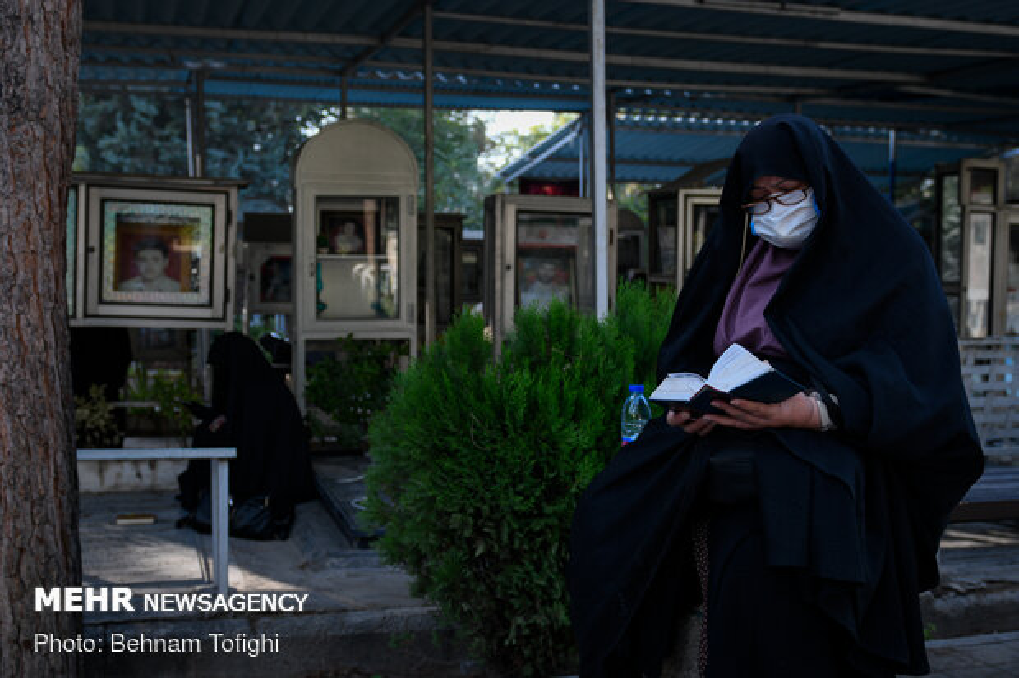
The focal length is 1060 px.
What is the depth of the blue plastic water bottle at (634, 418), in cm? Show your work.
Endpoints: (634, 384), (633, 441)
Physical size ≈ 20.2 cm
Size in the image = √((634 - 633)² + (441 - 384)²) = 57 px
Depth = focal length · physical size / size in the image = 1060 · 20.2 / 57 = 375.6 cm
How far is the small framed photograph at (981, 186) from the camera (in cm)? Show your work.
Endpoints: (983, 167), (983, 204)
Physical size ≈ 35.5 cm
Size in the image = 204 - 167 = 37 px
Depth = focal length · physical size / size in the image = 1060 · 35.5 / 37 = 1017.0 cm
